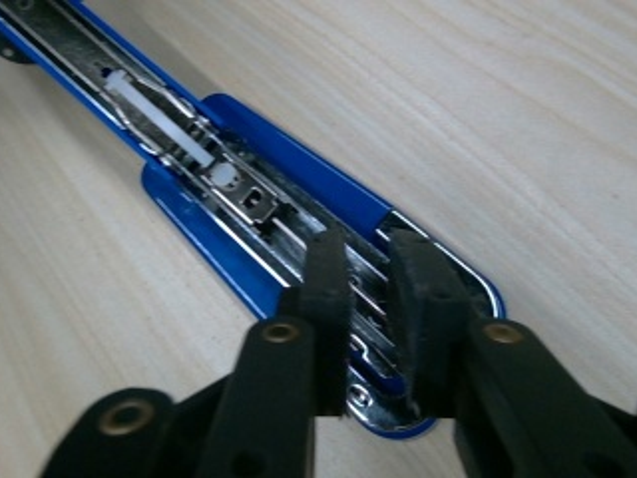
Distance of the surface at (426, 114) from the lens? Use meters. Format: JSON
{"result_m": 0.154}
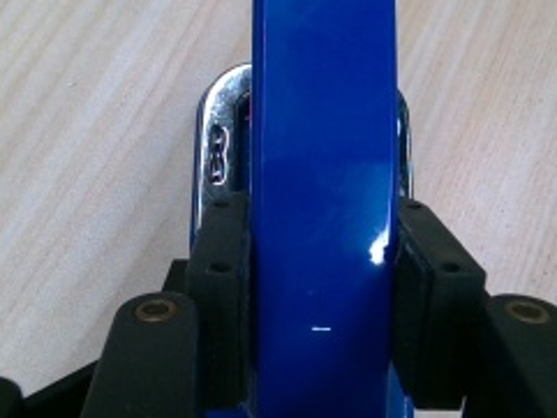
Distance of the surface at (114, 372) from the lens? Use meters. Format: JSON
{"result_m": 0.060}
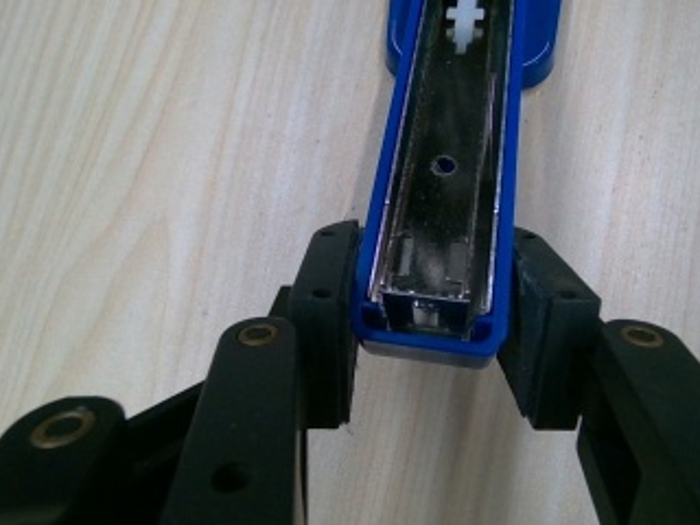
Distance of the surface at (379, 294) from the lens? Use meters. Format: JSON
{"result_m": 0.084}
